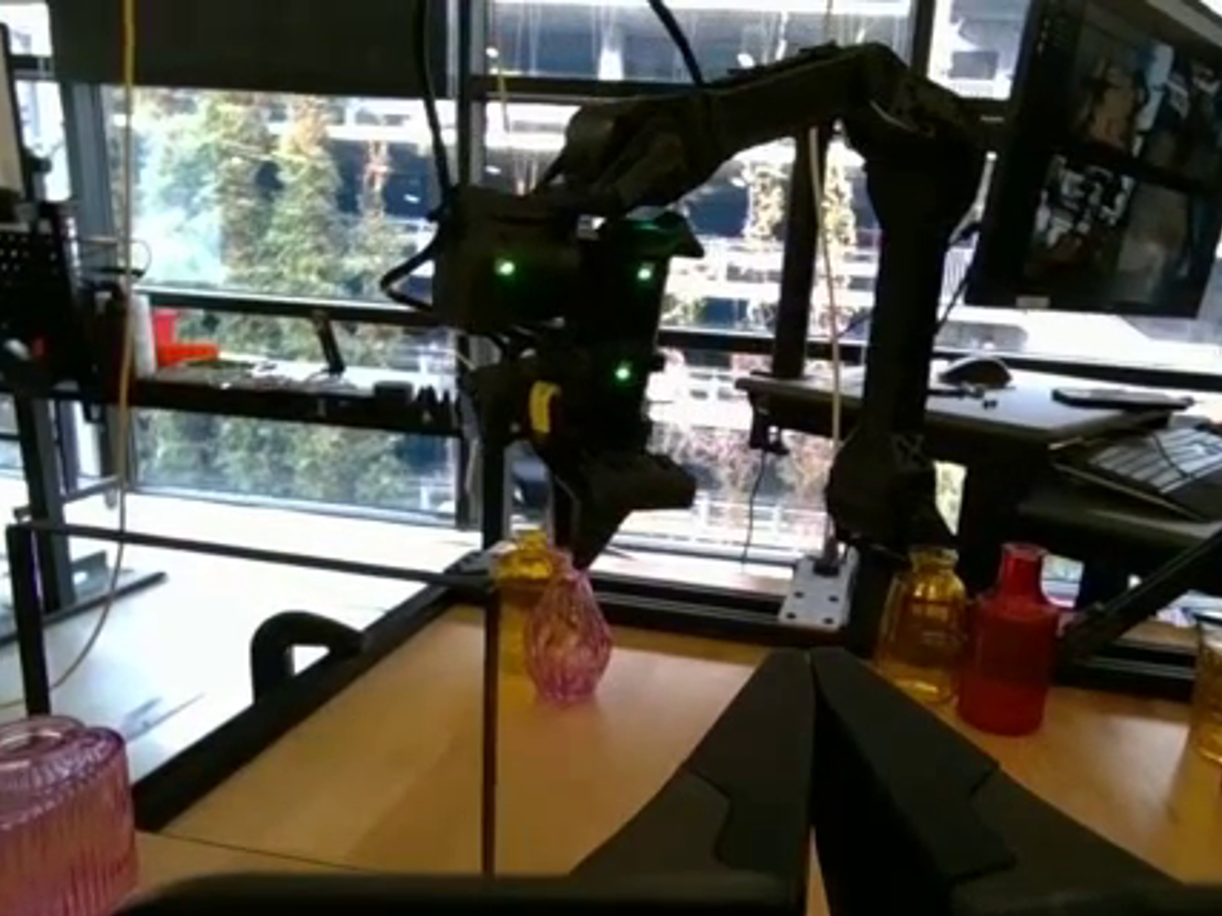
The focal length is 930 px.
Width of the red vase seen at <1014, 614> greater than 100 millimetres? (yes/no) No.
wondering how long the red vase seen at <1014, 614> is
(in mm) It's 132 millimetres long.
